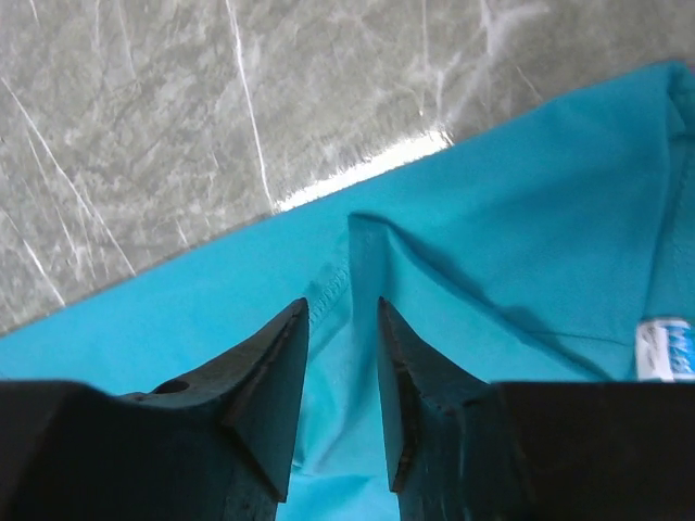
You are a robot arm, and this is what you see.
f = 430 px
my fingertips and the white label at pixel (662, 347): how far apart in cm? Round it. Just the number.
Answer: 13
